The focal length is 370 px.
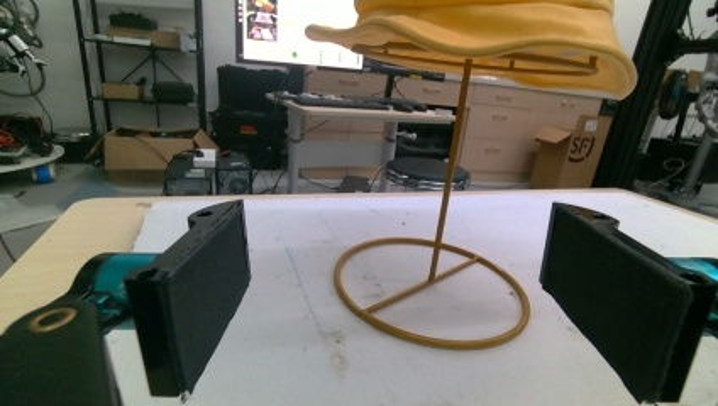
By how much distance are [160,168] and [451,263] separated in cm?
235.3

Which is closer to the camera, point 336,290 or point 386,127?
point 336,290

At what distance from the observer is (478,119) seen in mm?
2858

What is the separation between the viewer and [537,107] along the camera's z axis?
2926mm

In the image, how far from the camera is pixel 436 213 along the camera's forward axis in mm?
477

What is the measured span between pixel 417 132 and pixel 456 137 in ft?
8.930

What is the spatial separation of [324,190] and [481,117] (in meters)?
1.365

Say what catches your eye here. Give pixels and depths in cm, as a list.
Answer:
- stand [430, 293]: 29.9 cm

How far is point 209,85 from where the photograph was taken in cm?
282.6

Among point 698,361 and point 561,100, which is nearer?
point 698,361

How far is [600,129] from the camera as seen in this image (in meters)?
2.661

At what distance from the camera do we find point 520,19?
0.186 metres

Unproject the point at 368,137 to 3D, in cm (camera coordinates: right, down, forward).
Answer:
(6.5, -47.5, 268.1)

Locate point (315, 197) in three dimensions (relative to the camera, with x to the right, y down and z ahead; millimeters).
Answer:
(-58, -8, 493)

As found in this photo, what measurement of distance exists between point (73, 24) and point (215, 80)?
942mm

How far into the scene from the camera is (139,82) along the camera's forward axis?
2723 millimetres

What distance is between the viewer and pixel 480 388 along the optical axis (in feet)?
0.695

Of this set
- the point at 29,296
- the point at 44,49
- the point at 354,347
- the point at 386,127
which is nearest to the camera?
the point at 354,347
